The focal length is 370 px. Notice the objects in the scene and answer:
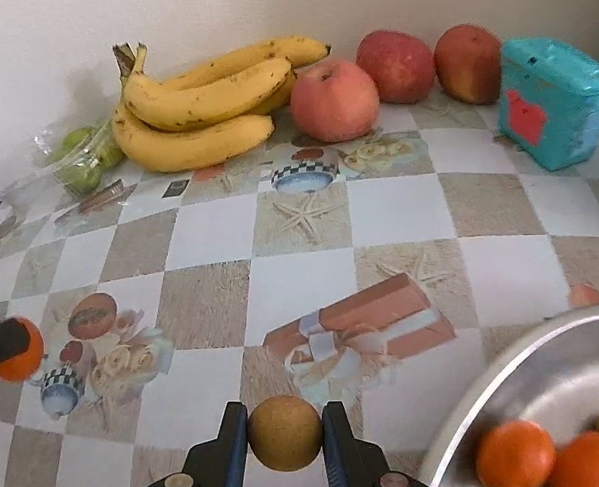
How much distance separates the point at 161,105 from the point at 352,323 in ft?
0.818

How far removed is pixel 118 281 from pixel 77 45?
1.081 ft

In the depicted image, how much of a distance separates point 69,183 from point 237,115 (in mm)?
201

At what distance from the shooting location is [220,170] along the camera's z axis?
0.321 meters

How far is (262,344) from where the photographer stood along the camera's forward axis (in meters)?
0.206

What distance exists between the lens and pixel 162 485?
67mm

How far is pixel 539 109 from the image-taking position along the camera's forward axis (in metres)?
0.219

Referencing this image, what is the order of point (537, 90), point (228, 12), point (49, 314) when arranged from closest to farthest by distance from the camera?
point (537, 90) → point (49, 314) → point (228, 12)

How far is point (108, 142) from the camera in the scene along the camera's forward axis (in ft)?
1.142

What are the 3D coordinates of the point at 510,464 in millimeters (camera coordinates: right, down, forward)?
(88, 83, 112)

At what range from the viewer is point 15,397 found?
22.1 centimetres

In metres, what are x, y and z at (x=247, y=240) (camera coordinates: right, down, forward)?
(-0.036, -0.002, 0.256)

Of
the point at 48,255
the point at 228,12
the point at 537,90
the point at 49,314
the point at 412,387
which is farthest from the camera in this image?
the point at 228,12

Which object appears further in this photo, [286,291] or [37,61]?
[37,61]

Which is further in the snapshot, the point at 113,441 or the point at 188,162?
the point at 188,162

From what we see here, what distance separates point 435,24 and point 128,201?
370 mm

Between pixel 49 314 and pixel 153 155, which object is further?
pixel 153 155

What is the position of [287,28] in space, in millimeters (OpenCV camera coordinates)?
(-9, -240, 360)

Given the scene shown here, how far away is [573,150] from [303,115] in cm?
21.7

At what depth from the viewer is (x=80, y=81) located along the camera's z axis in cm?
39.4

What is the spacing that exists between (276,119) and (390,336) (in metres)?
0.247

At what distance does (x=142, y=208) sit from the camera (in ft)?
1.024

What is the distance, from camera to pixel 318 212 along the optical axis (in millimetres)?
258
